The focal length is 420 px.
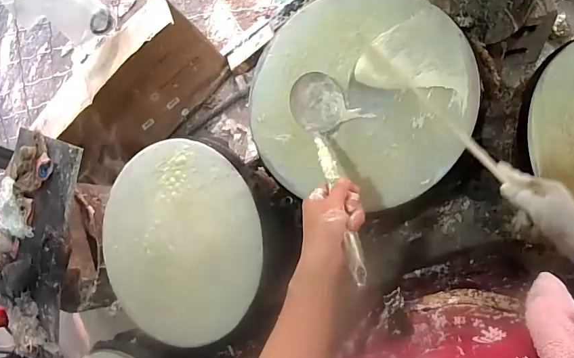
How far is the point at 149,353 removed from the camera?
85.8 centimetres

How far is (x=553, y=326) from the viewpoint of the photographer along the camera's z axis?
26.2 centimetres

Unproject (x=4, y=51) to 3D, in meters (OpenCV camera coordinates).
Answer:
(-2.164, -0.901, 2.476)

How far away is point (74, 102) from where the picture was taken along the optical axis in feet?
4.193

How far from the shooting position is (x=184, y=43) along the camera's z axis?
155.4 cm

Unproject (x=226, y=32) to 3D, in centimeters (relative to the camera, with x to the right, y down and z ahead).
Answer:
(-29.2, -64.5, 177.7)

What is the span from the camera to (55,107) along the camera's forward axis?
1.344 m

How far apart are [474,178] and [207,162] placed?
22.98 inches

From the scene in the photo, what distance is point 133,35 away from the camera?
49.32 inches

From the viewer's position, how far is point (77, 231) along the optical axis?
1.000 metres

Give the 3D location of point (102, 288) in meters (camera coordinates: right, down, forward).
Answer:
(-0.491, 0.276, 0.982)

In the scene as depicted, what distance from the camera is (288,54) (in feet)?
2.310

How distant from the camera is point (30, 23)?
1.093 meters

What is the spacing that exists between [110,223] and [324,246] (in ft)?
1.769
